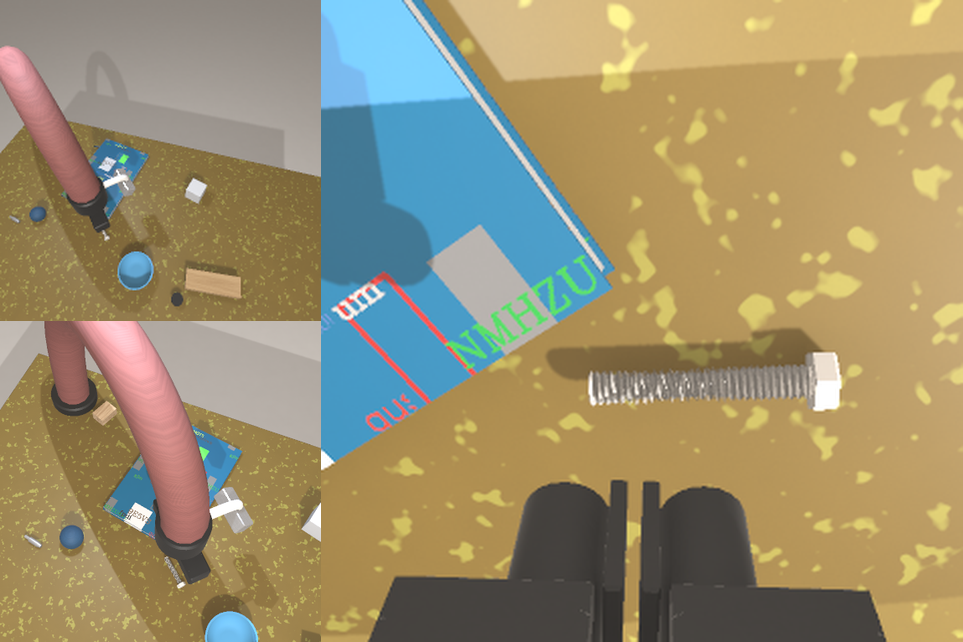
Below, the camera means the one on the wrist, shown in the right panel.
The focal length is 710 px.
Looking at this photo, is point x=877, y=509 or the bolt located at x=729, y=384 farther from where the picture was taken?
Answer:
Farther: point x=877, y=509
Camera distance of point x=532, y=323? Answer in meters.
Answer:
About 0.148 meters.
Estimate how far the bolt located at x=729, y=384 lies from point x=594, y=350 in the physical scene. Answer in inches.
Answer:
Just about 1.2 inches.
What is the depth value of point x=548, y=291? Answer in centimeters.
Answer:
It's roughly 14.5 centimeters from the lens.
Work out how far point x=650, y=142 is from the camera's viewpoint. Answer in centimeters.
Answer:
14.4 centimeters or so.
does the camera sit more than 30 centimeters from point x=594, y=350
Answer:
no
